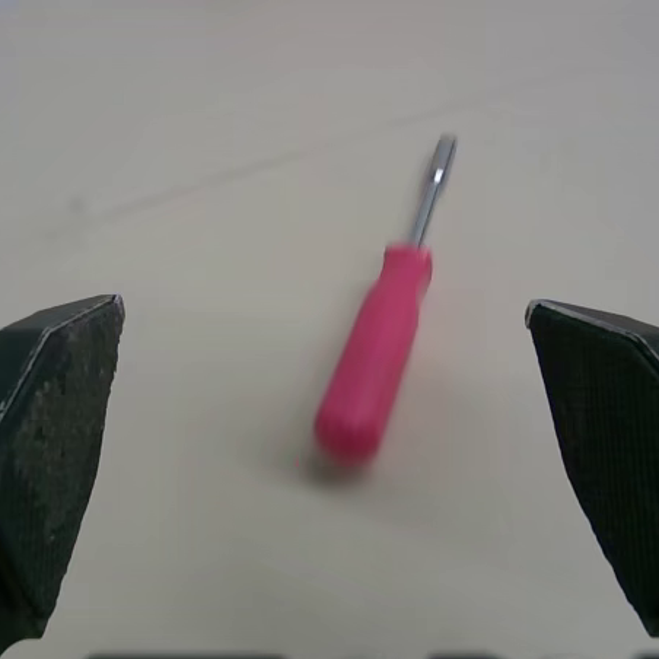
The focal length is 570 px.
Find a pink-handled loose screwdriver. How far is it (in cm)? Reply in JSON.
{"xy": [378, 347], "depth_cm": 17.9}
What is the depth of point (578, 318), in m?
0.08
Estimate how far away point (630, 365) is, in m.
0.07
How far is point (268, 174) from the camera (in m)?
0.27
